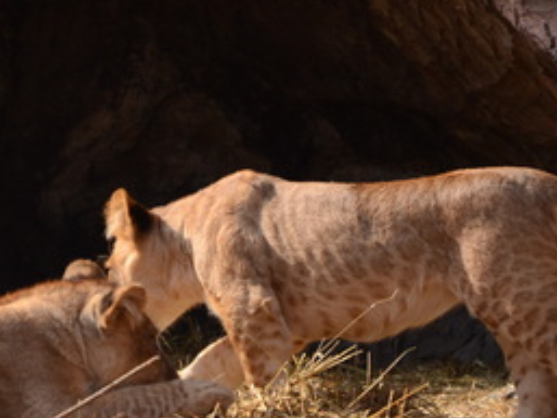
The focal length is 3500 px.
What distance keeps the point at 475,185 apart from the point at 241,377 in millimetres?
1928

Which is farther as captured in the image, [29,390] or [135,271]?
[135,271]

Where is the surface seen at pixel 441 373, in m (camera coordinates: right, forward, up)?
(0.93, 19.96, -0.94)

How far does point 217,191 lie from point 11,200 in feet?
22.2

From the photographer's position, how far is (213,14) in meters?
21.9

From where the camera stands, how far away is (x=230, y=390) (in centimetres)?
1383

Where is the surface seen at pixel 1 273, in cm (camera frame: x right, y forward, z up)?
(-181, 2279, -42)

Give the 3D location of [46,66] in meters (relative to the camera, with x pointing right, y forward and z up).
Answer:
(-1.47, 22.16, 0.91)

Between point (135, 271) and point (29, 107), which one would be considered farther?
point (29, 107)

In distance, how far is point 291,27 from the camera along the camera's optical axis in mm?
21148

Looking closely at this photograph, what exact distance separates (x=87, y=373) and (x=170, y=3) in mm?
8364

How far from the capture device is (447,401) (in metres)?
17.5

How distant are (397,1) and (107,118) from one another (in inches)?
182

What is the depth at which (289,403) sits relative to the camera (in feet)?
45.6

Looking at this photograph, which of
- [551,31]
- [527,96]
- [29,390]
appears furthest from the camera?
[527,96]

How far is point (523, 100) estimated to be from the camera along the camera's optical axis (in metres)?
19.2

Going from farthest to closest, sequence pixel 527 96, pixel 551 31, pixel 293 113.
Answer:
pixel 293 113 → pixel 527 96 → pixel 551 31

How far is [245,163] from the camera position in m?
23.3

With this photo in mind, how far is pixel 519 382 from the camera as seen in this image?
13920 millimetres

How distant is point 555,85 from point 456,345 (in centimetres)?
493

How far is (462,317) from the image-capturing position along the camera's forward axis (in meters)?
22.7

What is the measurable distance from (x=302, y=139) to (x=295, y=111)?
36 cm

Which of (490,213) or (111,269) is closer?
(490,213)
